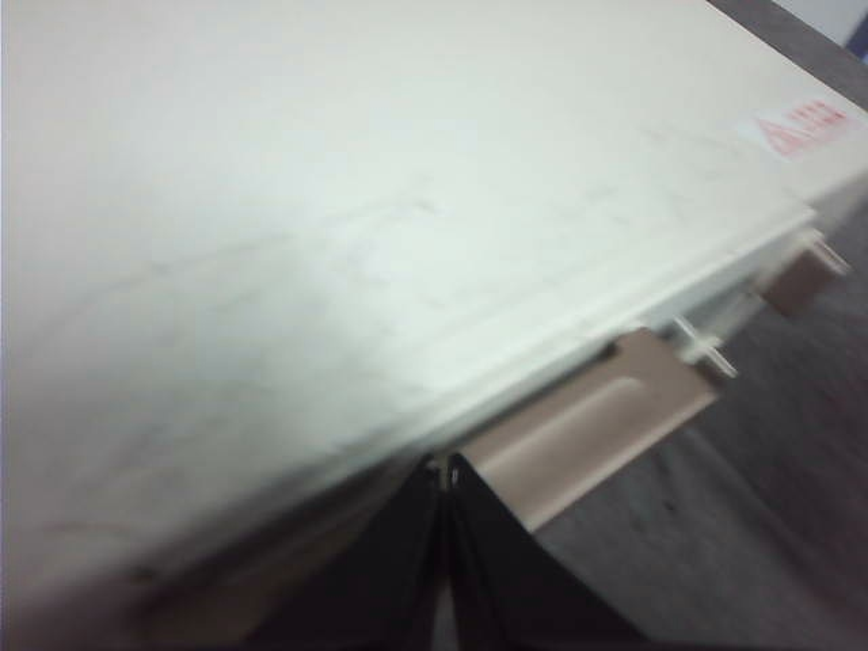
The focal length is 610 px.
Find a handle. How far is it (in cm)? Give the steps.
Location: (597, 427)
Endpoints: (562, 386), (621, 467)
Apparent size = √((621 − 562)² + (467 − 386)²) = 100 px
True size ≈ 2.3 cm
Distance = focal length × true size ÷ apparent size = 610 × 2.3 ÷ 100 = 14.0 cm
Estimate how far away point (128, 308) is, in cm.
12.5
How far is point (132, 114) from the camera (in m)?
0.16
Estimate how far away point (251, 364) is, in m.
0.12
